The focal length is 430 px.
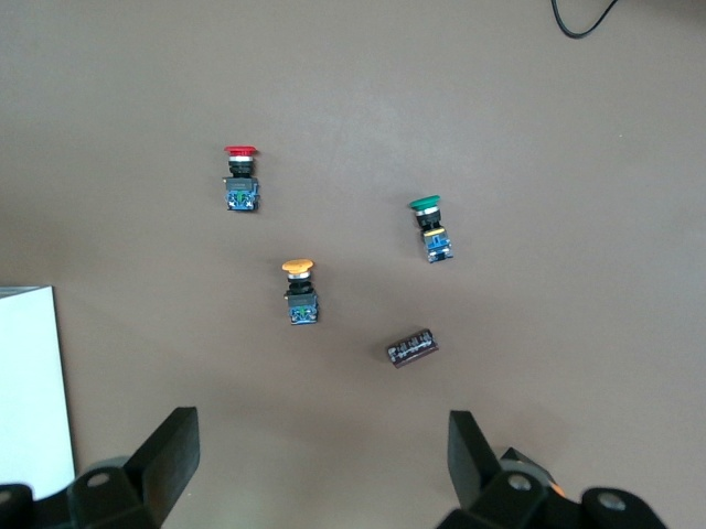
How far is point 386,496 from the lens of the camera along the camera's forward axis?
61.3 cm

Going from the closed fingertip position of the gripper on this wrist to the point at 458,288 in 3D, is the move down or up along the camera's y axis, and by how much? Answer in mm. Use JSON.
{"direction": "up", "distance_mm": 31}

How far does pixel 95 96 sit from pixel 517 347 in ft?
2.096

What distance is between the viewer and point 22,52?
53.4cm

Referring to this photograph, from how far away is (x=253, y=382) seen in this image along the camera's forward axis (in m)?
0.593

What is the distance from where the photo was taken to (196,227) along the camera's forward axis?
56.1 centimetres

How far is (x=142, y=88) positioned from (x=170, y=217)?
164 millimetres

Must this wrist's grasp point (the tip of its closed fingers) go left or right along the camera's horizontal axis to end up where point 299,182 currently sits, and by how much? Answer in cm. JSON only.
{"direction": "left", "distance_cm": 6.1}

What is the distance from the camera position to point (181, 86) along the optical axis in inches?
20.95

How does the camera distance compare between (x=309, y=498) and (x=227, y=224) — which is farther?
(x=309, y=498)

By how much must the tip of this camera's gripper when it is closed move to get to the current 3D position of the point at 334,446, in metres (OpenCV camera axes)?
(-0.019, 0.197, 0.440)

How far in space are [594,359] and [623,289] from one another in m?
0.101

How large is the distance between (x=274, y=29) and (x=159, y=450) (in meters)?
0.525

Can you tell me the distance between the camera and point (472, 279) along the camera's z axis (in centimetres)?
55.8

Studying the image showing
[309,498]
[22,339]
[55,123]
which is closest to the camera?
[22,339]

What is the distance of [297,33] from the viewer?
516 millimetres

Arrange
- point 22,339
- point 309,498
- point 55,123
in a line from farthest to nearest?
point 309,498
point 55,123
point 22,339

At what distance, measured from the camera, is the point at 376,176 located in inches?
21.30

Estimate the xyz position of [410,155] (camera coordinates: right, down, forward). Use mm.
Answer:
(69, -138, 535)

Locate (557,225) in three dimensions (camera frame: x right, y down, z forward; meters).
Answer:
(0.257, -0.052, 0.542)

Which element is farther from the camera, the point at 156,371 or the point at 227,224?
the point at 156,371

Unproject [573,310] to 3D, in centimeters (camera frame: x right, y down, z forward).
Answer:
(28.6, 5.8, 55.9)

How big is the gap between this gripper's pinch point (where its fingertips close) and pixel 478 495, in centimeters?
6.6

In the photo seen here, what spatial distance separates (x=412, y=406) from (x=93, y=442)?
46.6 cm

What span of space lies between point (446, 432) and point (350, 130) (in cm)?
42.8

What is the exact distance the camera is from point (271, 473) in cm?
61.4

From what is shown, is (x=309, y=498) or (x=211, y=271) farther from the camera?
(x=309, y=498)
